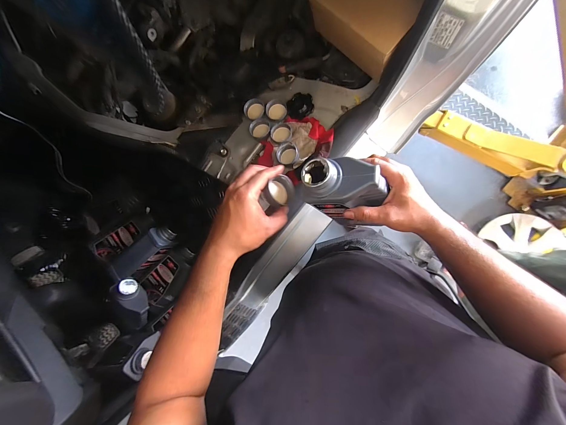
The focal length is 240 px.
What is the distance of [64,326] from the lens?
0.70 m

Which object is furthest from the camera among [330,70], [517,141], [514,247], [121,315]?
[514,247]

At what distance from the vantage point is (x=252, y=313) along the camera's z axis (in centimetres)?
96.4

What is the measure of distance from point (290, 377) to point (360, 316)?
0.326 feet

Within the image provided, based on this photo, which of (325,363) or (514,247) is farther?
(514,247)

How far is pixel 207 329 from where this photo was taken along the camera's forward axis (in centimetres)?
33.4

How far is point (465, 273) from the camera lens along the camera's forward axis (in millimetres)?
330

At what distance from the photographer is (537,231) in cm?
120.8

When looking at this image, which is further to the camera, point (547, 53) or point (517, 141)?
point (547, 53)

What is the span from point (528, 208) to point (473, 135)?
0.51 meters

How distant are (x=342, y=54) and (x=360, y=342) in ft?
2.02

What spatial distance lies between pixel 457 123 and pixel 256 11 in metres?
0.97

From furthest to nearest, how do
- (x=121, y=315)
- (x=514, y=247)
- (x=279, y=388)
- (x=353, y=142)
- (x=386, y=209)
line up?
1. (x=514, y=247)
2. (x=121, y=315)
3. (x=353, y=142)
4. (x=386, y=209)
5. (x=279, y=388)

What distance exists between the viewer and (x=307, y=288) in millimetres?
362

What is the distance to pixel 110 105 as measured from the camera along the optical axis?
0.66 metres

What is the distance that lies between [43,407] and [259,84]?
0.70 meters

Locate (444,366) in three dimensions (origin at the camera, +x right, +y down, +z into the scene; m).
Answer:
(0.128, 0.122, 0.191)

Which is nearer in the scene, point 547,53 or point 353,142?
point 353,142

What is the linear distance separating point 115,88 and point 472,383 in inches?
34.56

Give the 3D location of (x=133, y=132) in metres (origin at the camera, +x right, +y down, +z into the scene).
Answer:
(-0.395, -0.210, 0.636)

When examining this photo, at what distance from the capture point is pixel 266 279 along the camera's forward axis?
2.149 ft

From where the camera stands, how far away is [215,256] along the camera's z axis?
1.064 ft

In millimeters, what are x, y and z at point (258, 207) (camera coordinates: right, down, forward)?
(-34, -7, 336)
